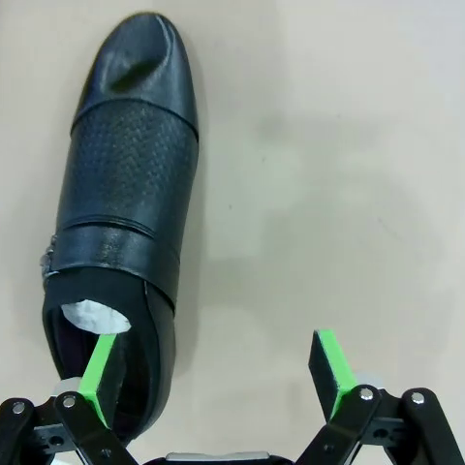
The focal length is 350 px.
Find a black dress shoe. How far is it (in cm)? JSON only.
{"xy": [111, 256], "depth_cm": 15.8}
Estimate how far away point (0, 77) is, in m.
0.23
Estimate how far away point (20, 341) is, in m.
0.28
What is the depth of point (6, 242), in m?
0.26
